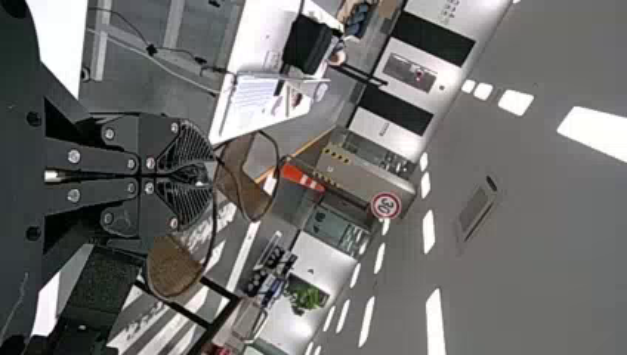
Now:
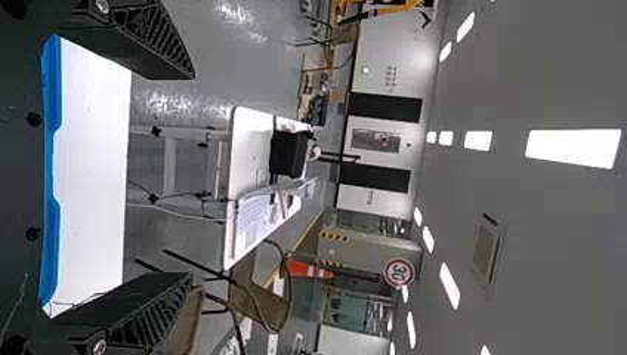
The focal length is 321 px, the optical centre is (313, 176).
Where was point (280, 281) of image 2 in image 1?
[272, 181]
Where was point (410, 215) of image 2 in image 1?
[417, 158]
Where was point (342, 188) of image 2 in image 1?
[359, 112]
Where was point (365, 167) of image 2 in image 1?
[390, 97]
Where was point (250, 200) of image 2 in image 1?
[252, 81]
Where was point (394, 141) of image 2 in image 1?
[428, 79]
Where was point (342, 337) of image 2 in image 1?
[316, 247]
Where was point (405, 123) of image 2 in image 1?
[447, 63]
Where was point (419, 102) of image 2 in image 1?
[470, 44]
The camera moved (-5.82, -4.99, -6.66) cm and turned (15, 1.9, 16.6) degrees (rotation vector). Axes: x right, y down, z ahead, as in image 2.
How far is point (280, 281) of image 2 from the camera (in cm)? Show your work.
Match in image 1: (272, 181)
Lens distortion: small
With the camera's turn undone = (272, 181) rotated by (-15, -1.9, -16.6) degrees = (275, 280)
Parallax in x = 275 − 280 = -5 px, too small to triangulate
Depth by eye ≈ 512.6 cm
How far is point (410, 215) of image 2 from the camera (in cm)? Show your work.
Match in image 1: (417, 158)
Lens distortion: small
With the camera's turn undone = (417, 158) rotated by (-15, -1.9, -16.6) degrees = (409, 214)
Parallax in x = 409 − 410 = -1 px, too small to triangulate
Depth by eye ≈ 990.6 cm
